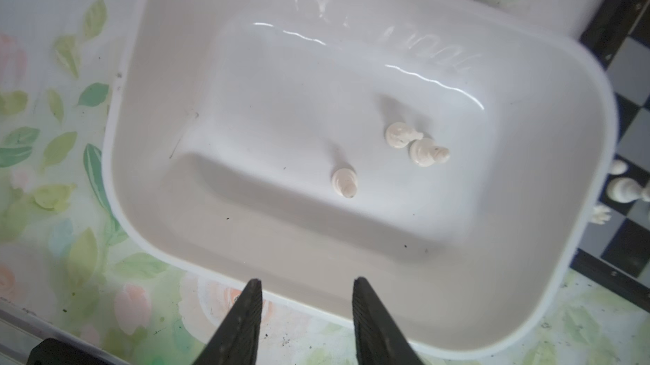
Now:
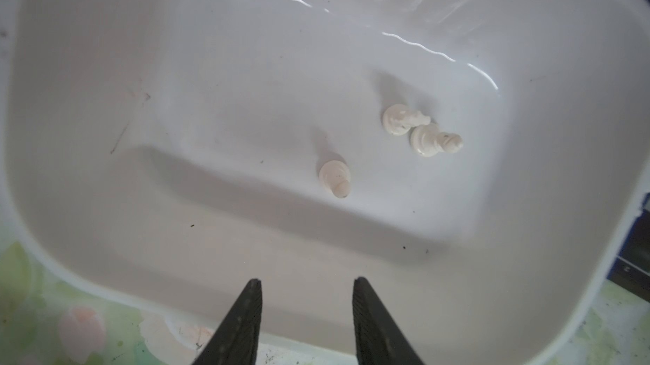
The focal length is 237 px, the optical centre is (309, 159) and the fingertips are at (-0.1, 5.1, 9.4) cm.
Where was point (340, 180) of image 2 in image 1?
[348, 184]
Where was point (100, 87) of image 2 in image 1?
[167, 108]
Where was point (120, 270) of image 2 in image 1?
[178, 245]
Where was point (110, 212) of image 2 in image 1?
[168, 203]
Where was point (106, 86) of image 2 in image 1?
[170, 107]
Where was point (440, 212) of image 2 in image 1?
[437, 215]
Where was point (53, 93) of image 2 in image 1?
[140, 112]
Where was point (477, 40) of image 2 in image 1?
[463, 71]
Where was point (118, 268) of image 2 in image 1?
[177, 244]
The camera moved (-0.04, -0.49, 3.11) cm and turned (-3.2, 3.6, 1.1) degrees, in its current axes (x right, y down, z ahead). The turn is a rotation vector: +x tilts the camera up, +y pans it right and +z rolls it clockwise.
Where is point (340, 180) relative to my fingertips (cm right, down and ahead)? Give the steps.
Same point in image 1: (348, 184)
Lens distortion: small
Corrected for the turn = (348, 184) rotated by (3.2, -3.6, -1.1) degrees = (333, 170)
Shift in y = 170 - 180 = -10 px
Pixels from centre = 170 - 159 = 11 px
Depth = (focal length * move down - pixels from centre * move ahead) / shift = (237 * (-0.49) - 11 * 3.11) / (-10) = (-116.13 - 34.21) / (-10) = -150.34 / (-10) = 15.0 cm
Right of the camera = (x - centre x) * depth / focal length = (340 - 309) * 15.0 / 237 = 2.0 cm
Down from the camera = (y - centre y) * depth / focal length = (180 - 159) * 15.0 / 237 = 1.3 cm
Offset = (right, down, depth) - fingertips = (2.0, 1.3, 15.0) - (-0.1, 5.1, 9.4) = (2.1, -3.8, 5.6) cm
Between the fingers? no
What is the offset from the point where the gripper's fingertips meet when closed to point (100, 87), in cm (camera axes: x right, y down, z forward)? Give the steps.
Same point in image 1: (167, 108)
Lens distortion: small
Corrected for the turn = (167, 108) rotated by (3.2, -3.6, -1.1) degrees = (143, 95)
Shift in x = 143 - 100 = 43 px
Pixels from centre = 143 - 309 = -166 px
Depth = (focal length * move right - pixels from centre * move ahead) / shift = (237 * (-0.04) - (-166) * 3.11) / 43 = (-9.48 - (-516.26)) / 43 = 506.78 / 43 = 11.8 cm
Right of the camera ≈ -10.4 cm
Down from the camera ≈ -3.3 cm
Offset = (right, down, depth) - fingertips = (-10.4, -3.3, 11.8) - (-0.1, 5.1, 9.4) = (-10.3, -8.4, 2.4) cm
Between the fingers? no
